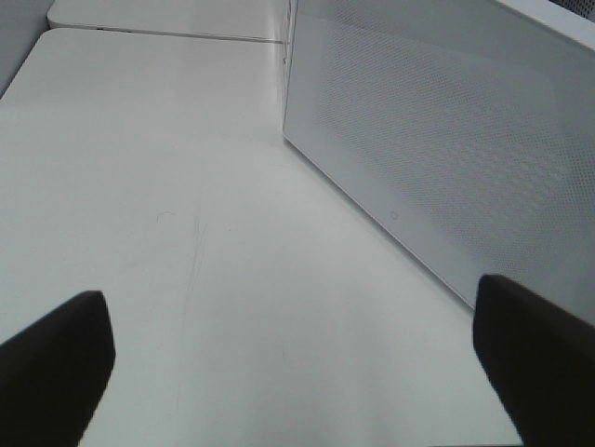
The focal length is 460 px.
The microwave door at x=438, y=139 and the spot at pixel x=498, y=362 are 279 mm apart.
The camera depth at the microwave door at x=438, y=139 is 367 mm.
The distance from the spot at pixel x=291, y=357 to the spot at pixel x=130, y=290 is 154 mm.
From the spot at pixel x=425, y=165 to the spot at pixel x=341, y=229 it is 121 mm.
